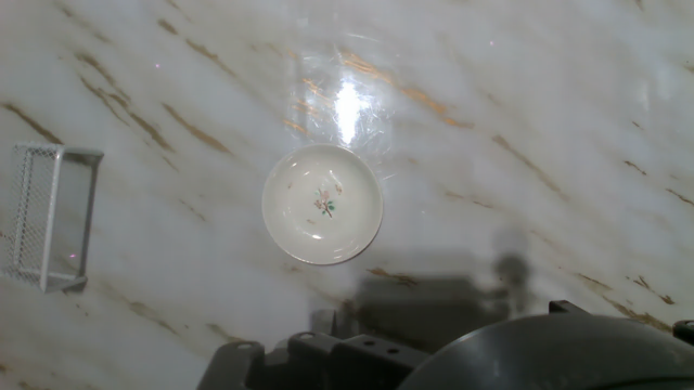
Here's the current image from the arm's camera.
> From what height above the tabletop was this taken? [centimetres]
42.8
